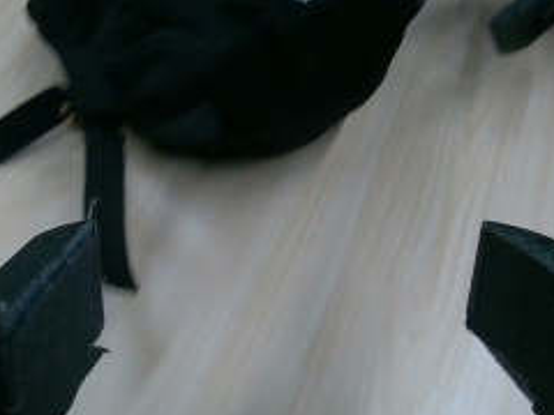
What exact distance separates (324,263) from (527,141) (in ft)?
0.442

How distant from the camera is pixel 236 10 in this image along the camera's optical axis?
30.8 centimetres

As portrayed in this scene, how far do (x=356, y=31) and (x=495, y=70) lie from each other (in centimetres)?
16.3

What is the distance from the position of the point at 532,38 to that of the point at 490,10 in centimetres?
10.6

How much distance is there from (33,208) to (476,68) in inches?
10.02

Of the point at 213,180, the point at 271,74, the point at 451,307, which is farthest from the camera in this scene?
the point at 213,180

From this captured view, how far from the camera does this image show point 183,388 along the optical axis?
0.584 ft

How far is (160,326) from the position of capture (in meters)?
0.192

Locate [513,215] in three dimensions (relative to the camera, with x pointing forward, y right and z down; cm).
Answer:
(23.8, 10.8, 0.4)

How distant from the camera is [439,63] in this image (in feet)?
0.995

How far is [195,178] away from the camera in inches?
9.33

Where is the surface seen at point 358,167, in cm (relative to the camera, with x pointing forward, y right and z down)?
(24.9, 4.0, -2.0)

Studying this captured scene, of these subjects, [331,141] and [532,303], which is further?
[331,141]

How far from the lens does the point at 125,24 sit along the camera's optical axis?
29.4 cm

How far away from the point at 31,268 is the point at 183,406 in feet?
0.385

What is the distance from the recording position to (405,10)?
18.2cm

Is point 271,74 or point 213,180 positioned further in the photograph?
point 213,180

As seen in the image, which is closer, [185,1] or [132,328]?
[132,328]

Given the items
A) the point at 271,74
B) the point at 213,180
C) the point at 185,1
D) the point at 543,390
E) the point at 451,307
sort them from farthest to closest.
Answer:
the point at 185,1
the point at 213,180
the point at 451,307
the point at 271,74
the point at 543,390

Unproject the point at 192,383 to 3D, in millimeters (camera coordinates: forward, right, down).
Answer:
(179, -31, 64)

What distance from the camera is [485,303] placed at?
0.095m

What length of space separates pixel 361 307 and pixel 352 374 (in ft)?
0.092

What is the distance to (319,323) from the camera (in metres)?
0.198
